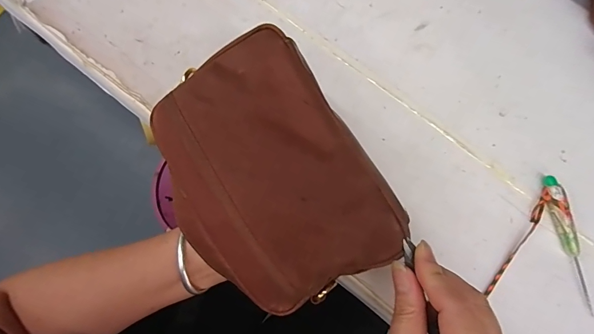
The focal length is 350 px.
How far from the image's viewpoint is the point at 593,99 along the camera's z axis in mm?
356

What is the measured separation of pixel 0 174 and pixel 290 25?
1.461m

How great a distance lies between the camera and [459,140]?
33.5 centimetres

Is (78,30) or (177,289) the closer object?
(177,289)

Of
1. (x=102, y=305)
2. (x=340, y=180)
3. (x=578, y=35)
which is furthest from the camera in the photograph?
(x=578, y=35)

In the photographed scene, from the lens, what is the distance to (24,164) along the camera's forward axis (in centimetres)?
130.3

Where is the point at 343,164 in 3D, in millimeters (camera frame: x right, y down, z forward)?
(29, -1, 228)

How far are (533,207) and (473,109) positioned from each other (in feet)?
0.334

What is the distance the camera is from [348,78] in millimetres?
339

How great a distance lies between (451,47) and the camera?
355 mm

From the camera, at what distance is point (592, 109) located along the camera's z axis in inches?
13.98

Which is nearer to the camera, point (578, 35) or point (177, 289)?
point (177, 289)

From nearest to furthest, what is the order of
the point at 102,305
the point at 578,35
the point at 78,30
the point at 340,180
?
1. the point at 340,180
2. the point at 102,305
3. the point at 78,30
4. the point at 578,35

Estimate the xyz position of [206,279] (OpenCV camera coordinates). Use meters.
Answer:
(-0.072, 0.089, 0.273)

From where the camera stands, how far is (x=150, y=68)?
32.3 centimetres

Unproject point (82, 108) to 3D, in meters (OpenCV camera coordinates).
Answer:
(-0.866, -0.235, 1.377)

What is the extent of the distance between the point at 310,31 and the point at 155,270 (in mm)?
257

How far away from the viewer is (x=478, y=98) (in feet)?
1.141

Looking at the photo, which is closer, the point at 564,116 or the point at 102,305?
the point at 102,305

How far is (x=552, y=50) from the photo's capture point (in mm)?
366

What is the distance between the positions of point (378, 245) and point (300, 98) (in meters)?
0.108

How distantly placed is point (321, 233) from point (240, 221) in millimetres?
53

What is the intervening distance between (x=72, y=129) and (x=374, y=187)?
4.934ft
